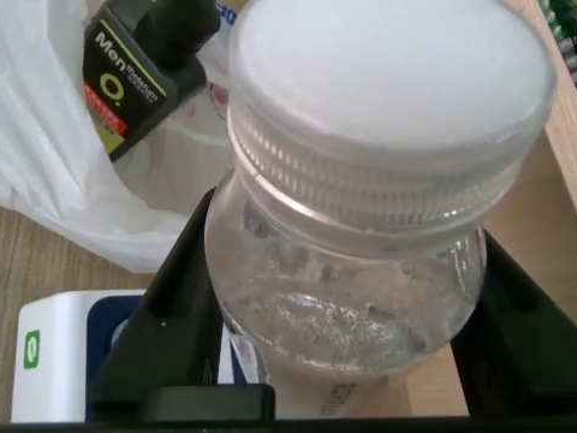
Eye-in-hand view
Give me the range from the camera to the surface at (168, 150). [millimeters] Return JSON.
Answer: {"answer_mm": 326}
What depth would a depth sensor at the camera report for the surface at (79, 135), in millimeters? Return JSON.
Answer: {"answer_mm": 182}
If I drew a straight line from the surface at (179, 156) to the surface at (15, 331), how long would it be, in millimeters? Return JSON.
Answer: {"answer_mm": 174}
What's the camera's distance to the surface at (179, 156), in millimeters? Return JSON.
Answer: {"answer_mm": 333}
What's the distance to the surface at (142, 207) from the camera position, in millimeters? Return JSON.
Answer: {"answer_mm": 226}
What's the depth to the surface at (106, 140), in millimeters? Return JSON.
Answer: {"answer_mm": 262}
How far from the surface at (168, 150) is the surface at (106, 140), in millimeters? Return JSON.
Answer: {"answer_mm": 68}
